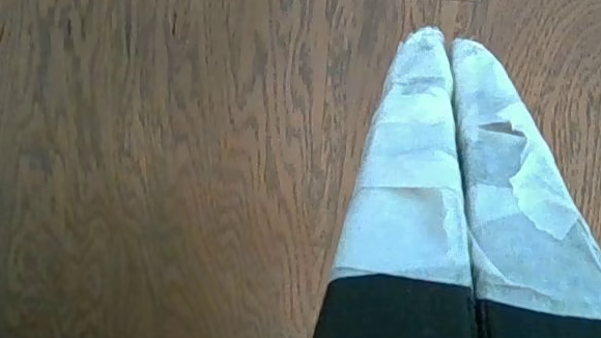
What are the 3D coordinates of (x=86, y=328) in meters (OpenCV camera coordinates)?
(-0.184, 0.136, 0.630)

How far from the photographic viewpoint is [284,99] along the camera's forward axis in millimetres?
578

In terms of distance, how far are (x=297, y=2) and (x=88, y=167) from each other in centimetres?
23.0

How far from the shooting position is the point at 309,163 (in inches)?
23.00

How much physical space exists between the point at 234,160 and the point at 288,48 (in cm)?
10.7

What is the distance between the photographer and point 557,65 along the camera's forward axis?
1.790ft

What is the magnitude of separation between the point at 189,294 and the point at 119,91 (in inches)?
7.33

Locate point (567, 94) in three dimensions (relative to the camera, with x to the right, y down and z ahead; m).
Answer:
(0.229, -0.063, 0.549)

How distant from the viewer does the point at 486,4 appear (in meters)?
0.544

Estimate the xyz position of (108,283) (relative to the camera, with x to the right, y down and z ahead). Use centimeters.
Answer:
(-16.4, 9.7, 62.2)

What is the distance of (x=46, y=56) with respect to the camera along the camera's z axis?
0.596 metres

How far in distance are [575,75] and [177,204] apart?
36.1 centimetres

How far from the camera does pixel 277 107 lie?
0.580 metres

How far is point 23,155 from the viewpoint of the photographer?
24.08 inches

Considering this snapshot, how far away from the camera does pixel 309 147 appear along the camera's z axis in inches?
22.91

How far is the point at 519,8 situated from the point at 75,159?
0.404 m

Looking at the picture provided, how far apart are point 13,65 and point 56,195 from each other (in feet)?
0.384

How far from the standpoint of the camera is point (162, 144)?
0.596 metres
